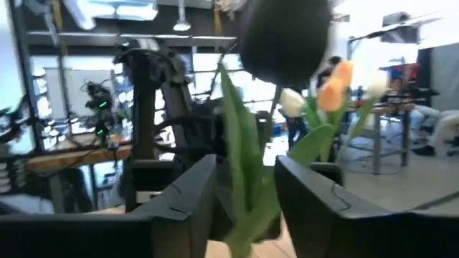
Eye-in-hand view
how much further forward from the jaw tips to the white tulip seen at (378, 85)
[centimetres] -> 28.6 cm.
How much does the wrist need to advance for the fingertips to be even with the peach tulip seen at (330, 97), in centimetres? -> 21.0 cm.
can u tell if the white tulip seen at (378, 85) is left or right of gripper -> Right.
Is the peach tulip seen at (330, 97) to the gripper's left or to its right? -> Right.
